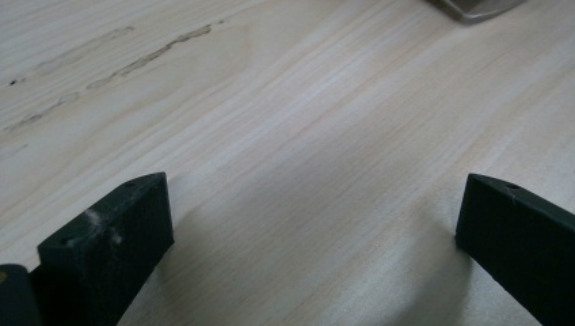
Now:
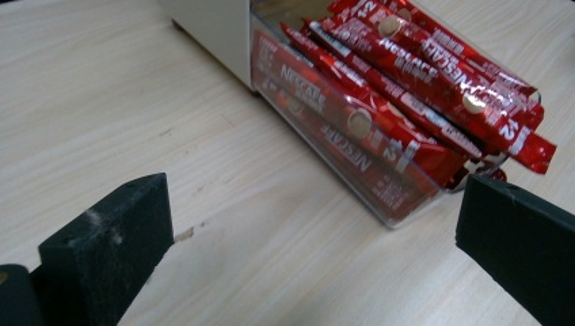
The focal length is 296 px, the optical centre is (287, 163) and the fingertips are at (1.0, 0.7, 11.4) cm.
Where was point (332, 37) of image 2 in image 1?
out of view
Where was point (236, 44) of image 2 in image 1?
out of view
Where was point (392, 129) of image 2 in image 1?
out of view
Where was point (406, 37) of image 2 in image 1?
out of view
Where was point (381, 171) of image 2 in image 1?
out of view
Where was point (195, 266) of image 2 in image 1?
[215, 61]
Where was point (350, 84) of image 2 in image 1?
out of view
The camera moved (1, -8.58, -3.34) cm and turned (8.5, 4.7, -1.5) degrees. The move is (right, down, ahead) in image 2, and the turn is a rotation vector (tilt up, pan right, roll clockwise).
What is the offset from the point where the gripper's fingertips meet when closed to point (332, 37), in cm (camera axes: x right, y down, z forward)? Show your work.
In image 1: out of view, so can't triangulate
Depth: about 19.2 cm
Right of the camera = (x - centre x) * depth / focal length = (332 - 287) * 19.2 / 296 = 2.9 cm
Down from the camera = (y - centre y) * depth / focal length = (37 - 163) * 19.2 / 296 = -8.2 cm
Offset = (right, down, depth) - fingertips = (2.9, -8.2, 19.2) - (1.0, 0.7, 11.4) = (1.9, -8.9, 7.8) cm
Between the fingers? no
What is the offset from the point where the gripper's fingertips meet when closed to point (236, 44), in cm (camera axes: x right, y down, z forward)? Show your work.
In image 1: out of view, so can't triangulate
Depth: about 20.9 cm
Right of the camera = (x - centre x) * depth / focal length = (236 - 287) * 20.9 / 296 = -3.6 cm
Down from the camera = (y - centre y) * depth / focal length = (44 - 163) * 20.9 / 296 = -8.4 cm
Offset = (right, down, depth) - fingertips = (-3.6, -8.4, 20.9) - (1.0, 0.7, 11.4) = (-4.6, -9.1, 9.5) cm
Between the fingers? no
